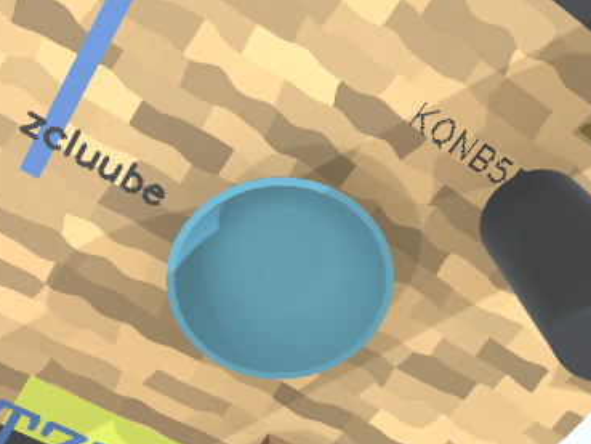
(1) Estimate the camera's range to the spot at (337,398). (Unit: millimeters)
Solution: ~322 millimeters.
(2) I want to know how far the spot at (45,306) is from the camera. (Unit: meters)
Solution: ~0.298 meters.
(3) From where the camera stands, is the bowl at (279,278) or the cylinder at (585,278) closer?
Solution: The cylinder.
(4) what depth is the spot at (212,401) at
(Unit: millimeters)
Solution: ~320 millimeters.
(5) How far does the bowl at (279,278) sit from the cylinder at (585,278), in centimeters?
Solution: ~12.4 centimeters.
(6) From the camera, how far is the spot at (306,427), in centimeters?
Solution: ~32.8 centimeters.
